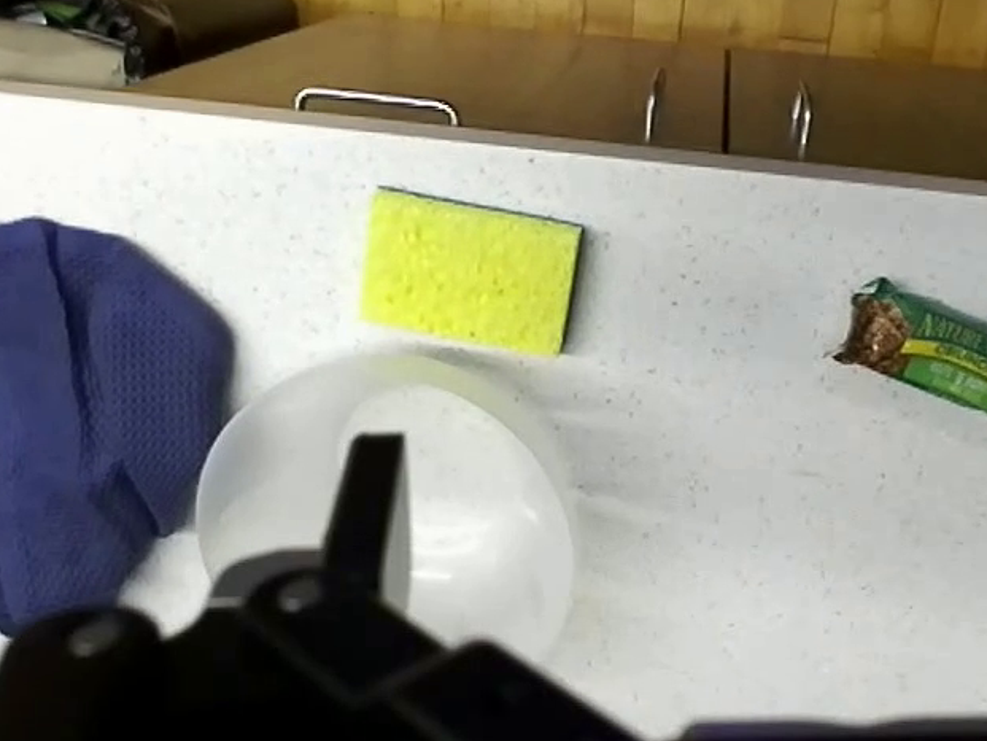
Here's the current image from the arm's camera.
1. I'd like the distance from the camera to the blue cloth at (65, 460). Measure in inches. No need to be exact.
about 26 in
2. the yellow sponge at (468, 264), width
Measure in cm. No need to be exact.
about 7 cm
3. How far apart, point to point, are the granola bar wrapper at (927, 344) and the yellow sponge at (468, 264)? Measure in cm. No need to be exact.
about 24 cm
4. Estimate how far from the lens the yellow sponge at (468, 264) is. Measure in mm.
about 611 mm
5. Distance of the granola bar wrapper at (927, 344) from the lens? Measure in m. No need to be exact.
about 0.60 m
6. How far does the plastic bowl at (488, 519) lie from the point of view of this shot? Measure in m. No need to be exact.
about 0.67 m
